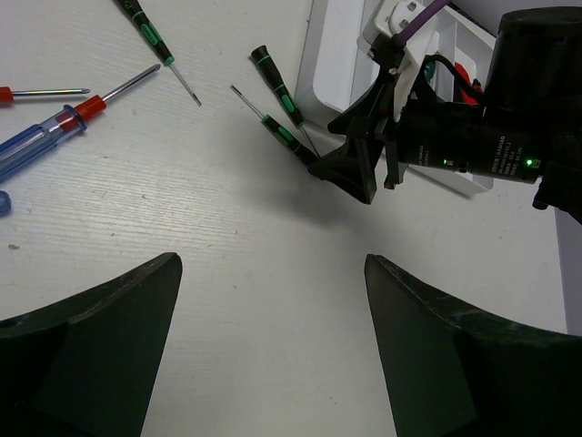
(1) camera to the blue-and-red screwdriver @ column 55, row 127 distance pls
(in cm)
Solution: 28.5 centimeters
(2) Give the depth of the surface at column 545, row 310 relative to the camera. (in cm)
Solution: 62.7 centimeters
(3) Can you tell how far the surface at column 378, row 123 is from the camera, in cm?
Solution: 28.1 centimeters
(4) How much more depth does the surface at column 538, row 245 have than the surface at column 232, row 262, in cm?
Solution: 29.2 centimeters
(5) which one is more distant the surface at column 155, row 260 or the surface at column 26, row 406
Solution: the surface at column 155, row 260
